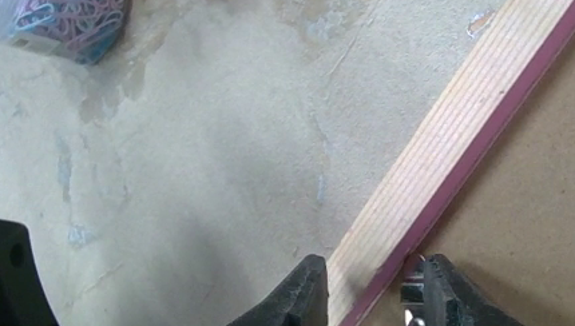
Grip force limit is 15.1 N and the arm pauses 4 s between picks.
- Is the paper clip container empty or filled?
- filled
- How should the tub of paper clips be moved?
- keep it level, avoid spilling
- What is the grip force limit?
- 15.1 N
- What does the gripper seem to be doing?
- reaching for a shiny metal object
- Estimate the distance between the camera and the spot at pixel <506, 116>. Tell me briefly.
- 14.2 cm or so.
